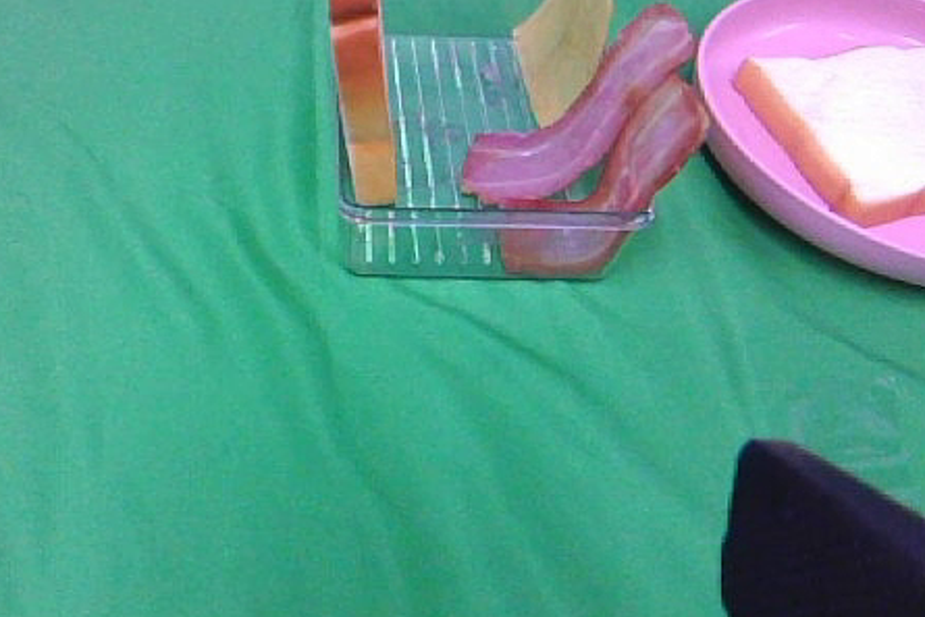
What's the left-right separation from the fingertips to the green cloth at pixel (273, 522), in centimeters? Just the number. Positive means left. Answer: 1.4
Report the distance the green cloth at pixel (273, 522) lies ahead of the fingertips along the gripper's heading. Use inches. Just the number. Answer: 8.7
